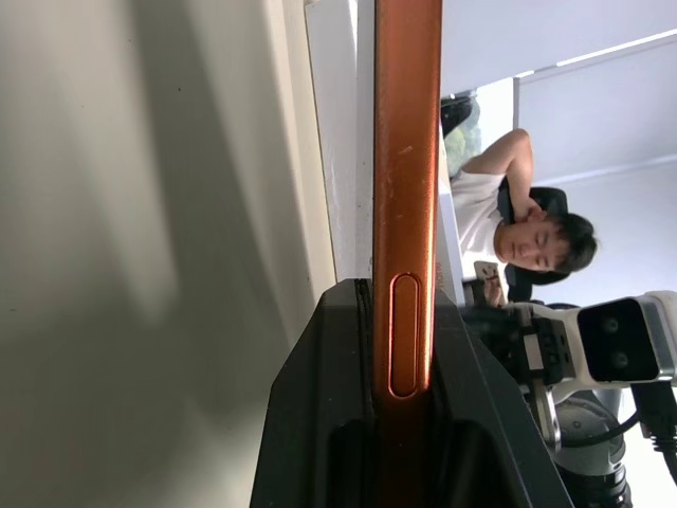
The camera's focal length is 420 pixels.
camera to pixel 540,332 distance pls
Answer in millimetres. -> 234 mm
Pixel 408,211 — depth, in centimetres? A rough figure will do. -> 6 cm
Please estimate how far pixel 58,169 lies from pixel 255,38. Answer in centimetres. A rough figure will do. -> 11 cm
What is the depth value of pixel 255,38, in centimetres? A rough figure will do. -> 16 cm
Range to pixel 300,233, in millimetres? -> 179 mm
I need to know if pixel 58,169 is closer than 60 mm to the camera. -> no
